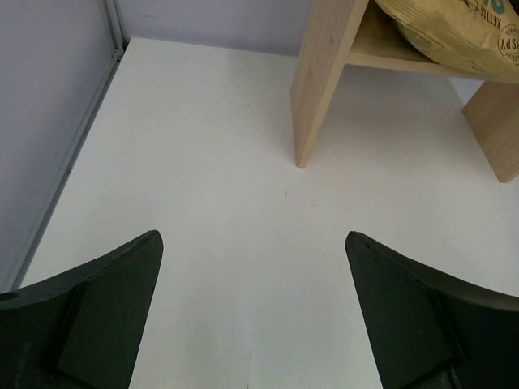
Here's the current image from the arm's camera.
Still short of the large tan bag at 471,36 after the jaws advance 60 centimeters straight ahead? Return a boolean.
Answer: false
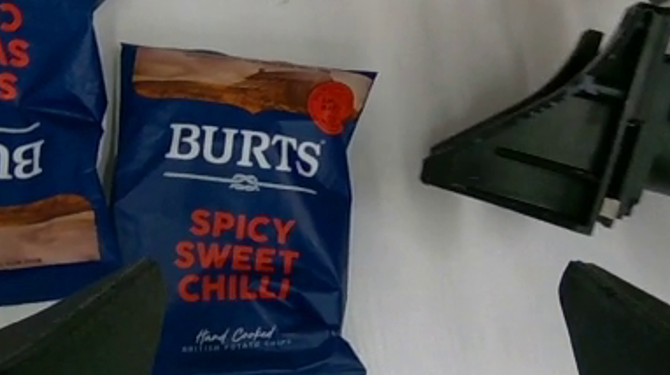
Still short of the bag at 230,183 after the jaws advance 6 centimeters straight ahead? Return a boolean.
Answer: true
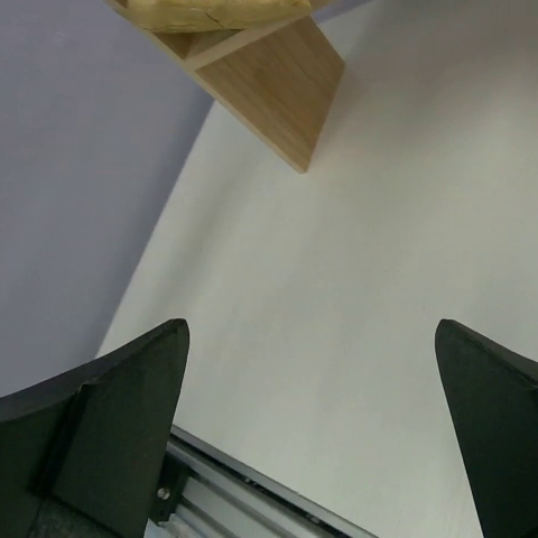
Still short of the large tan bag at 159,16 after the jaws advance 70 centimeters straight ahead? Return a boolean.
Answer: false
